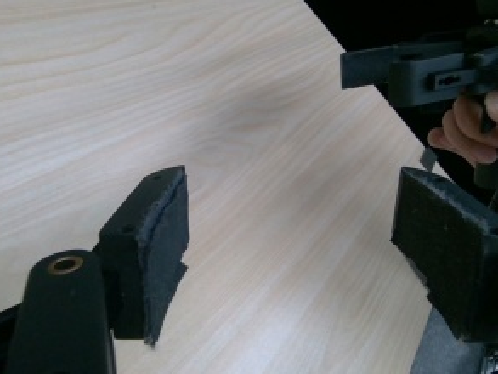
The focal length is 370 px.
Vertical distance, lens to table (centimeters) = 22.9
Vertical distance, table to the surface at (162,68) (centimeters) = 0.0
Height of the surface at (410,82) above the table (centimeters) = 15.6
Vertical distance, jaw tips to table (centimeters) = 15.0
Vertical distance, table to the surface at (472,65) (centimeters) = 17.5
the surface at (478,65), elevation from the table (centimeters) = 17.7
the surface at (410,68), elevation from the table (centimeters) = 16.0
